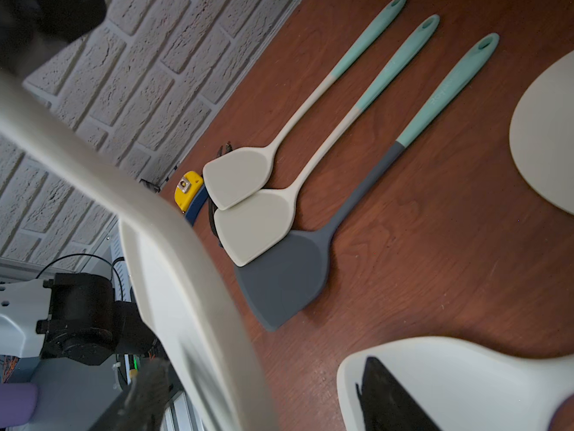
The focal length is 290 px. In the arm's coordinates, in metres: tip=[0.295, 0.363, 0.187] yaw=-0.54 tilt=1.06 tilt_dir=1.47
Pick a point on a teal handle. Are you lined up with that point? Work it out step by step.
Teal handle: pixel (476, 57)
Going straight down, the gripper lands at: (404, 369)
Error right in the picture ≈ 0.105 m
Error up in the picture ≈ 0.227 m
Picture right, in the arm's axes = (cos(yaw), sin(yaw)) = (cos(-0.54), sin(-0.54)) = (0.858, -0.514)
Picture up, in the arm's axes = (-sin(yaw), cos(yaw)) = (0.514, 0.858)
Move = error right × picture right + error up × picture up = 0.105 × (0.858, -0.514) + 0.227 × (0.514, 0.858) = (0.207, 0.141) m
New position = tip + move = (0.295, 0.363) + (0.207, 0.141) = (0.502, 0.504) m
Length of the move = √(0.207² + 0.141²) = 0.250 m
Lined up (within 0.02 m)? 0.250 ≥ 0.02, so no
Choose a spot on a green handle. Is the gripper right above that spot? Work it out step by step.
Green handle: pixel (412, 44)
Going straight down, the gripper lands at: (404, 369)
Error right in the picture ≈ 0.063 m
Error up in the picture ≈ 0.276 m
Picture right, in the arm's axes = (cos(yaw), sin(yaw)) = (cos(-0.54), sin(-0.54)) = (0.858, -0.514)
Picture up, in the arm's axes = (-sin(yaw), cos(yaw)) = (0.514, 0.858)
Move = error right × picture right + error up × picture up = 0.063 × (0.858, -0.514) + 0.276 × (0.514, 0.858) = (0.196, 0.204) m
New position = tip + move = (0.295, 0.363) + (0.196, 0.204) = (0.491, 0.567) m
Length of the move = √(0.196² + 0.204²) = 0.283 m
Lined up (within 0.02 m)? 0.283 ≥ 0.02, so no
